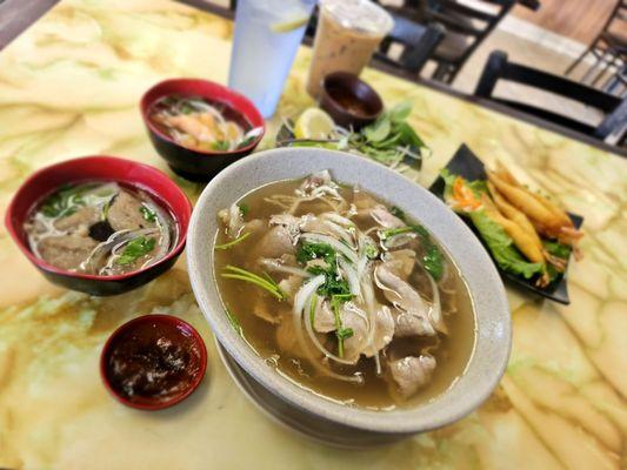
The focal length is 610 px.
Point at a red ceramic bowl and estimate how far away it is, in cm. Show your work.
Position in the image: (99, 173)
Endpoints: (7, 210), (188, 220)
Size in pixels = sqrt((188 - 7)^2 + (220 - 210)^2) = 181 px
True size ≈ 12.4 cm
Depth = focal length * true size / size in pixels = 610 * 12.4 / 181 = 41.8 cm
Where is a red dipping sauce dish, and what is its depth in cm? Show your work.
Position in the image: (153, 362)
Endpoints: (102, 376), (205, 348)
Size in pixels = sqrt((205 - 102)^2 + (376 - 348)^2) = 107 px
True size ≈ 6.5 cm
Depth = focal length * true size / size in pixels = 610 * 6.5 / 107 = 37.1 cm
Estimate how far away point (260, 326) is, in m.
0.39
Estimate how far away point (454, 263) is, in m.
0.46
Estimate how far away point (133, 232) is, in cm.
41.0
